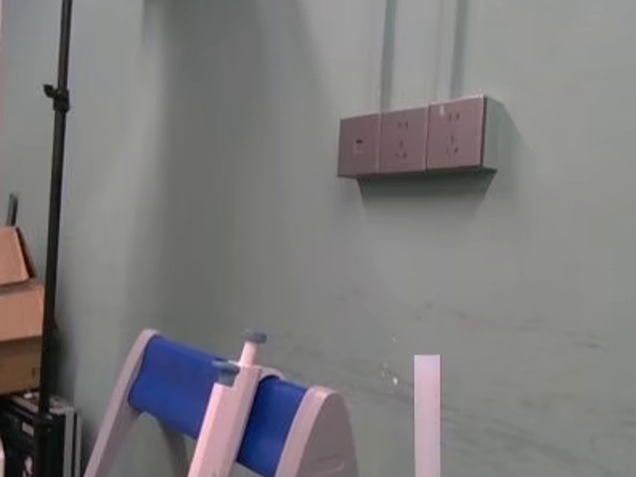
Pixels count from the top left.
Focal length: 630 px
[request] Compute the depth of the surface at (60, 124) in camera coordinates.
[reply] 46.5 inches
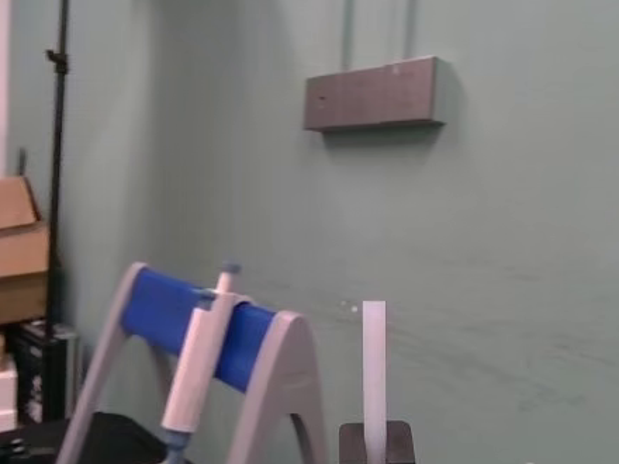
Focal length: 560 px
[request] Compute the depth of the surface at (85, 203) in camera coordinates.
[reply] 68.6 inches
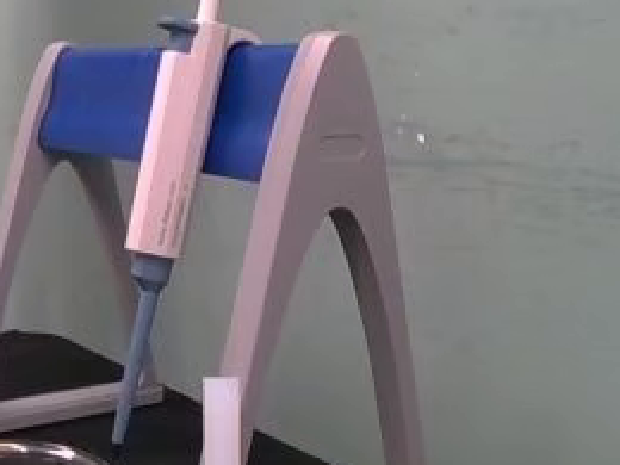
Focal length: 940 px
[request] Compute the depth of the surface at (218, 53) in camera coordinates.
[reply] 18.7 inches
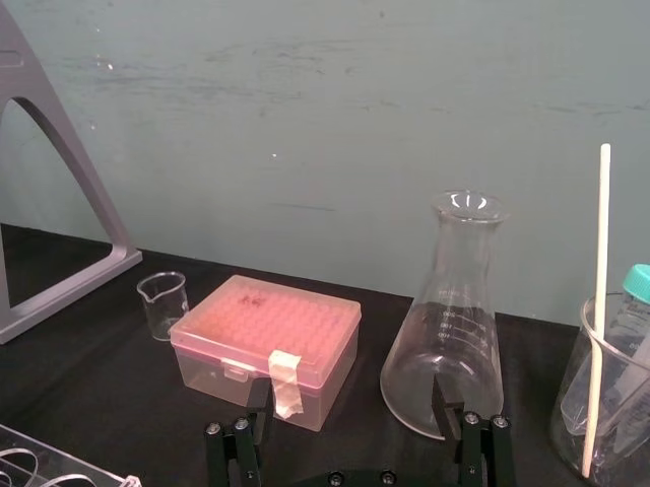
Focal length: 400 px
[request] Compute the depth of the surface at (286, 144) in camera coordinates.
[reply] 26.1 inches
